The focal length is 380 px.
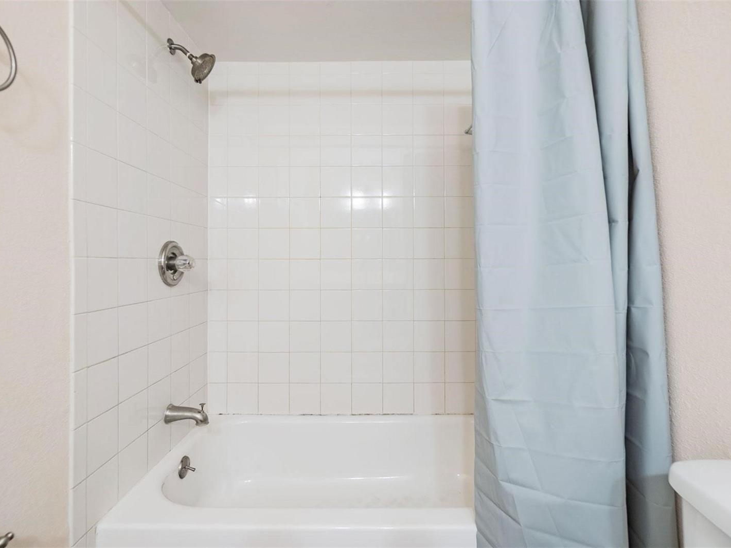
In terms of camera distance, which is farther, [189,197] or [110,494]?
[189,197]

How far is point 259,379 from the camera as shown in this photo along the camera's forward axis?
5.65ft

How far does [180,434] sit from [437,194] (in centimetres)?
143

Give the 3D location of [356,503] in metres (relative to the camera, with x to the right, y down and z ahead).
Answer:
(-0.04, 0.93, 1.54)

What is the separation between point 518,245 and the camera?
0.80 m

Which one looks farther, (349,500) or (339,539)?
(349,500)

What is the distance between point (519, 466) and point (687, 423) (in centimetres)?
32

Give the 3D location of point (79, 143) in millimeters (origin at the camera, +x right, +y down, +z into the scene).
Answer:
(-707, -324, 941)

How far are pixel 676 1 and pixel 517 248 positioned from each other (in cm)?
55

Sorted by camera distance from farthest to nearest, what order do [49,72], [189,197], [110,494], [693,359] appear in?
1. [189,197]
2. [110,494]
3. [49,72]
4. [693,359]

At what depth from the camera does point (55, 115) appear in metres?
0.88

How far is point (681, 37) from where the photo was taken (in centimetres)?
72

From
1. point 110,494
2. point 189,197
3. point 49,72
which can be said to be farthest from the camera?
point 189,197

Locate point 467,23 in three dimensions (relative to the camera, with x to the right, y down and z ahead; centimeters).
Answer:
(40, -98, 147)

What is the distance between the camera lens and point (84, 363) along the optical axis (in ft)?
3.11

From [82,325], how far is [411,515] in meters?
0.95

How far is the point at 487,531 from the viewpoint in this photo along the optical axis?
856 millimetres

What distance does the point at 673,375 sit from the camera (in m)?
0.74

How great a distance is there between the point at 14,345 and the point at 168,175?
0.78 metres

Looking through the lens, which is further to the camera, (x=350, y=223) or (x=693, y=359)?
(x=350, y=223)

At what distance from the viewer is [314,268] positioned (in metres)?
1.71

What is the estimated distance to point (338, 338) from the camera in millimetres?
1717

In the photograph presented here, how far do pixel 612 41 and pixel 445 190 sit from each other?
958 mm
